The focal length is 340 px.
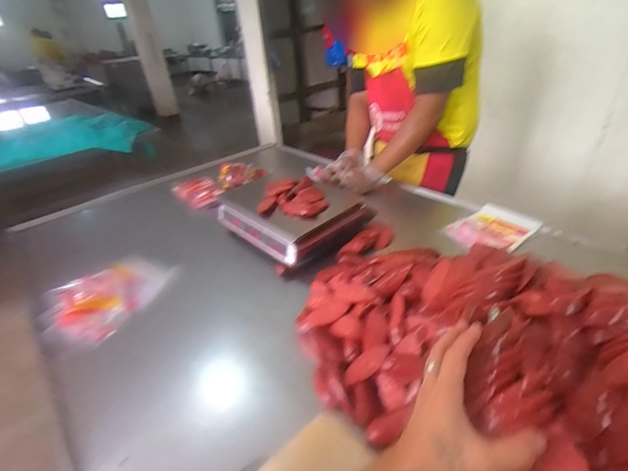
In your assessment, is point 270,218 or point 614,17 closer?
point 270,218

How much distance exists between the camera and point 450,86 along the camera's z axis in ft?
3.53

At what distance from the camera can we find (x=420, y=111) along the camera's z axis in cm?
111.2

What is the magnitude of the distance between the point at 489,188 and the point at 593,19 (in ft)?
3.09

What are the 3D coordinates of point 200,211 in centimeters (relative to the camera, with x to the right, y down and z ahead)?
(-36.8, -7.7, 109.5)

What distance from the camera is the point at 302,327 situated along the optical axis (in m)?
0.64

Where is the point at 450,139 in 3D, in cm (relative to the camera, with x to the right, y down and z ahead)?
(48.9, -34.6, 121.4)

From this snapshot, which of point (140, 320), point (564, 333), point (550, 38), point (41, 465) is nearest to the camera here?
point (564, 333)

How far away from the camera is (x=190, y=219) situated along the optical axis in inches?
43.66

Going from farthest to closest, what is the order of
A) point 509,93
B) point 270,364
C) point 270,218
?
point 509,93
point 270,364
point 270,218

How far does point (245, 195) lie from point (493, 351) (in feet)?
2.71

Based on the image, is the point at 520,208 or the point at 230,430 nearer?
the point at 230,430

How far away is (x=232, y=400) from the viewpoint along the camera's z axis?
0.93 meters

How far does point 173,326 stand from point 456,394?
69.0cm

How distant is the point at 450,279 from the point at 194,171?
1.34 m

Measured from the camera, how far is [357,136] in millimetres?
1398

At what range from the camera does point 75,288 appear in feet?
2.46

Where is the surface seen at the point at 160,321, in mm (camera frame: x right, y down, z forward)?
(-351, 198, 773)

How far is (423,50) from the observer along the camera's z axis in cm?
104.9

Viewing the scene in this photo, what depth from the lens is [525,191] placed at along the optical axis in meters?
2.04

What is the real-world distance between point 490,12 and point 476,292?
192.6 centimetres

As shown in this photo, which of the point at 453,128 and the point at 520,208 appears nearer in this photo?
the point at 453,128

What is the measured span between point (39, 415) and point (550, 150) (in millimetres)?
2711
